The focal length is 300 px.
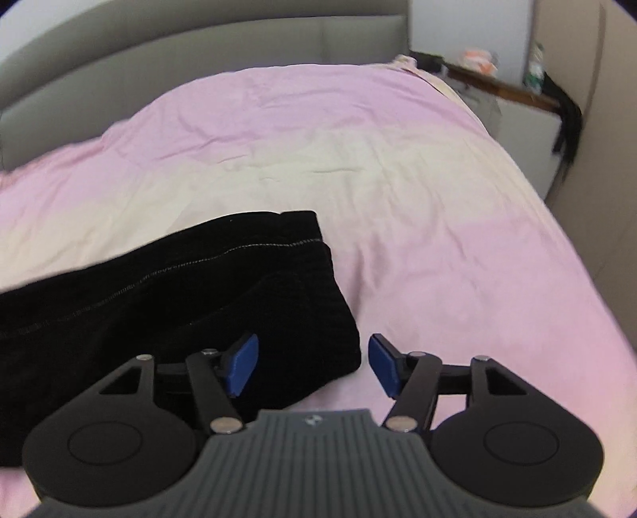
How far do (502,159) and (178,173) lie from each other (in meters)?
0.539

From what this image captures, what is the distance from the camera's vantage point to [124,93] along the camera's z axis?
63.9cm

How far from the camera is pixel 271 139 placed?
1.412ft

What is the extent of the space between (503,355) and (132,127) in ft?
2.508

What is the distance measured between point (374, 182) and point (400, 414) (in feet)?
1.101

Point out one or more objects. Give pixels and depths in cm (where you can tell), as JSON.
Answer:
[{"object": "pink duvet", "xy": [398, 191], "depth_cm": 35.0}, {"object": "side table", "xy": [501, 87], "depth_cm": 74.0}, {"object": "headboard", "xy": [159, 52], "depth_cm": 62.1}, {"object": "black pants", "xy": [171, 290]}]

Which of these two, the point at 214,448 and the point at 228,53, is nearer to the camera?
the point at 214,448

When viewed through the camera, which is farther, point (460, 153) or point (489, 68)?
point (489, 68)

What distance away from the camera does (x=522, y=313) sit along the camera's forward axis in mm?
220

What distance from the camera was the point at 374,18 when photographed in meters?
0.706

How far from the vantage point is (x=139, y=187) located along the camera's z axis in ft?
1.193

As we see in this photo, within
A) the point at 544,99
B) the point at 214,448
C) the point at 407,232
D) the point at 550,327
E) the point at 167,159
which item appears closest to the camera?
the point at 214,448

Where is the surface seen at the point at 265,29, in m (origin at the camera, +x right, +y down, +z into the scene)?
(-0.167, -0.726, 0.667)

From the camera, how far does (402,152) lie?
1.368 ft

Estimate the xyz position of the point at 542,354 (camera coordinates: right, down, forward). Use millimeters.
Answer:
(184, 69, 190)

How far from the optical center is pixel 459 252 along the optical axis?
0.279 meters

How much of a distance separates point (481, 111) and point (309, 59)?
62.9cm

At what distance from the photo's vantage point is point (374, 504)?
0.118ft
